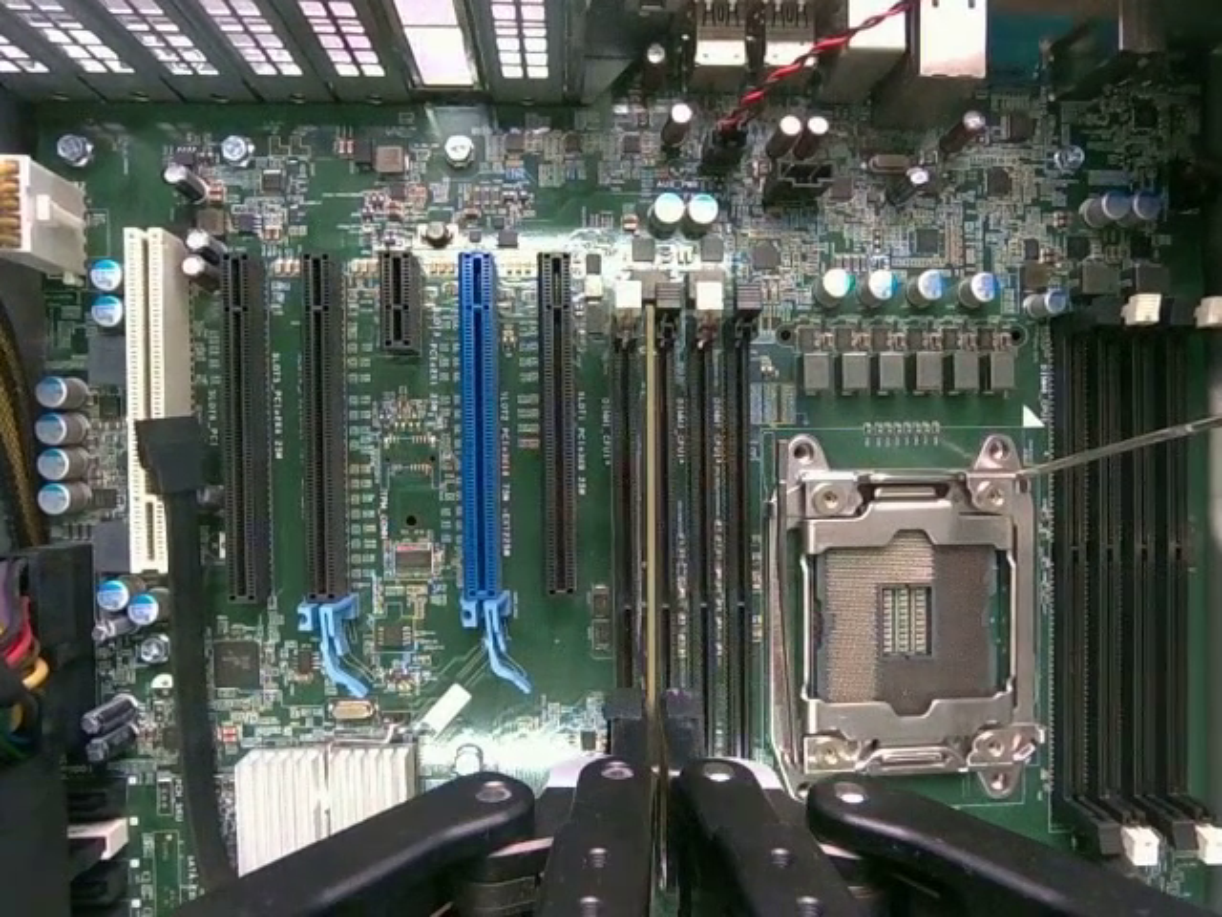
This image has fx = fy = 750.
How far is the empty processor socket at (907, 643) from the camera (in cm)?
20.8
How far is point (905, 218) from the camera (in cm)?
21.0
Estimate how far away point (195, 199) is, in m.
0.197
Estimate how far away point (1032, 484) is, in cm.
21.2
